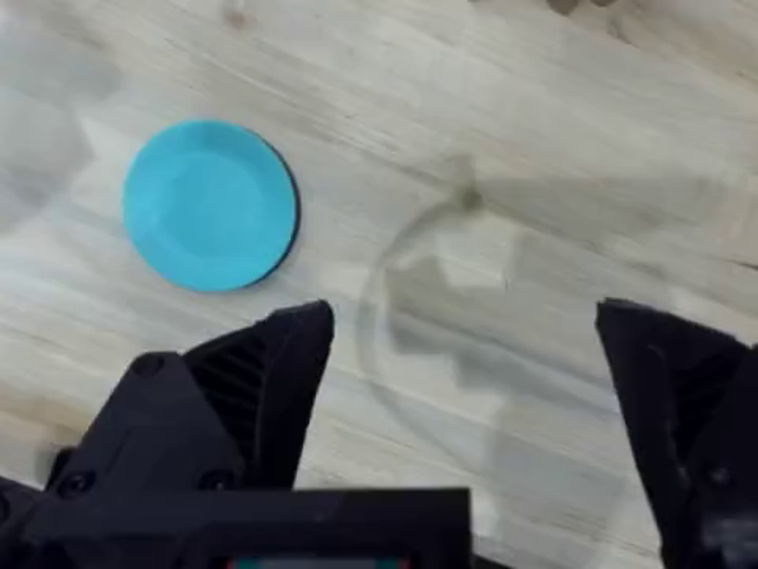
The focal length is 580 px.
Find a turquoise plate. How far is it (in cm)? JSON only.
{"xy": [210, 206], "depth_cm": 39.1}
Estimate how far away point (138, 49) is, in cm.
38.1
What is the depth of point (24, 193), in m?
0.392
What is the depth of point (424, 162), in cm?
39.4
